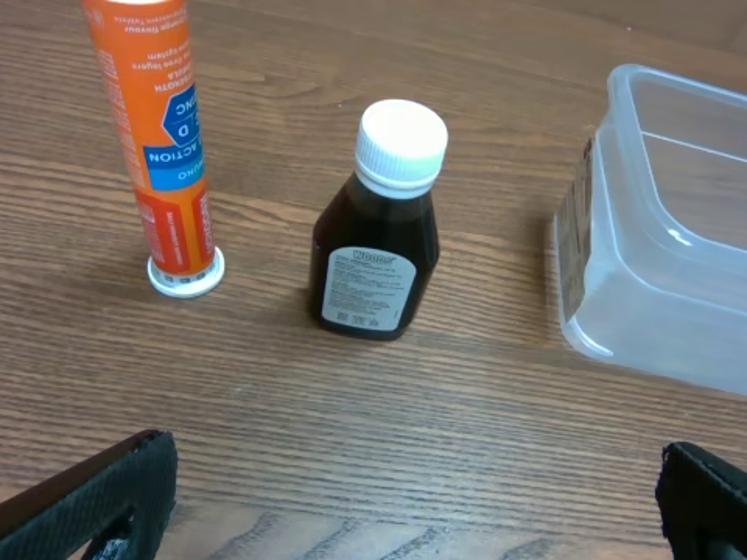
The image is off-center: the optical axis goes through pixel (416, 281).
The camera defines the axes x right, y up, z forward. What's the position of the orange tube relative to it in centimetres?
(-7.7, 7.1, 13.9)
